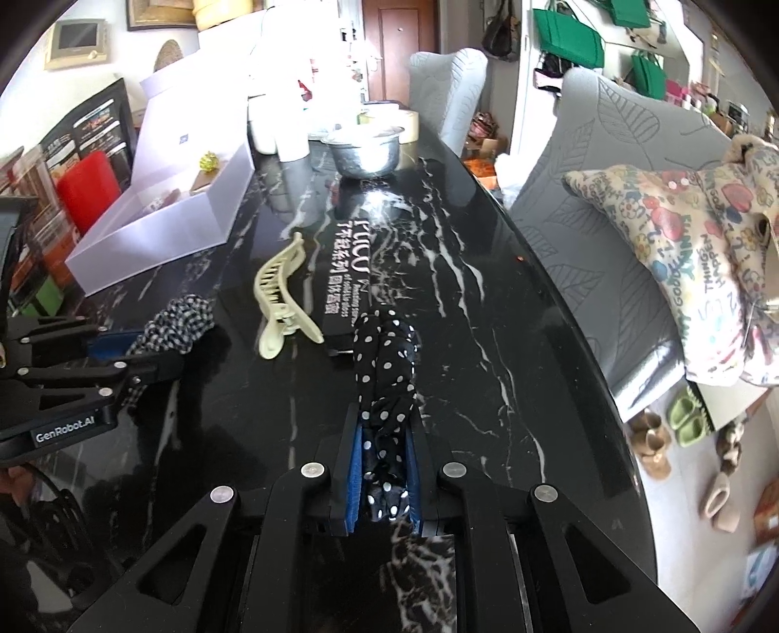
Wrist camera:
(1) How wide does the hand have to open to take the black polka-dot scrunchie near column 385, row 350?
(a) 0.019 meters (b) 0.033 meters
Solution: a
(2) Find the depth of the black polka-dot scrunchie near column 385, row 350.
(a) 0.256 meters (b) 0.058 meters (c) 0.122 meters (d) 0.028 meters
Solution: c
